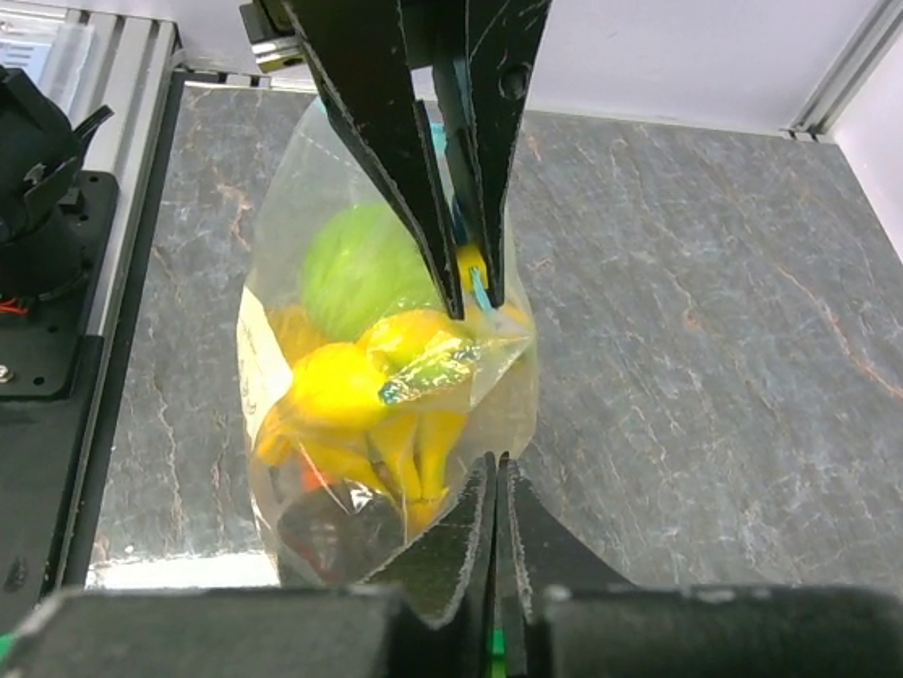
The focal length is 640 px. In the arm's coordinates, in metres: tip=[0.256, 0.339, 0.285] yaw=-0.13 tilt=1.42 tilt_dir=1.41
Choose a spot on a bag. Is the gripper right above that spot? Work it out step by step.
Bag: pixel (376, 396)
Spot straight below the gripper: (397, 660)
Offset right in the picture ≈ -0.030 m
Offset up in the picture ≈ 0.058 m
Picture right, in the arm's axes = (cos(yaw), sin(yaw)) = (cos(-0.13), sin(-0.13)) = (0.992, -0.130)
Picture up, in the arm's axes = (-sin(yaw), cos(yaw)) = (0.130, 0.992)
Move = offset right × picture right + offset up × picture up = -0.030 × (0.992, -0.130) + 0.058 × (0.130, 0.992) = (-0.022, 0.061) m
Target = tip + move = (0.256, 0.339) + (-0.022, 0.061) = (0.234, 0.400) m
Distance to move = √((-0.022)² + 0.061²) = 0.065 m
Lined up (within 0.02 m)? 0.065 ≥ 0.02, so no
